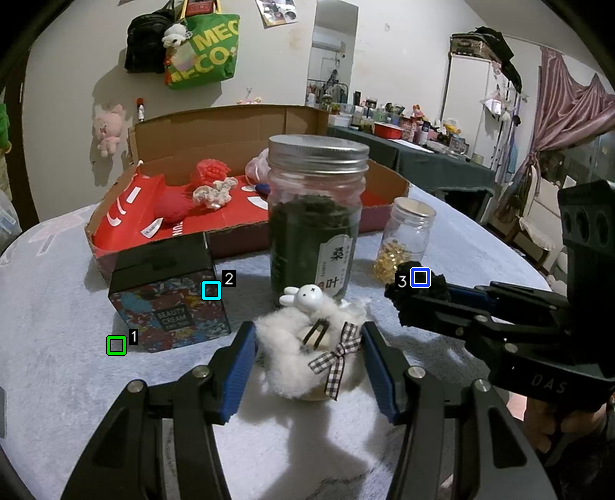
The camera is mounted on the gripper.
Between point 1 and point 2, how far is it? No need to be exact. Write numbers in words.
Ten centimetres.
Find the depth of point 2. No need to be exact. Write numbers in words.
Thirteen centimetres.
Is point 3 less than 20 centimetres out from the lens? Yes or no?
Yes.
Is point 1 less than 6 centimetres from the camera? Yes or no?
No.
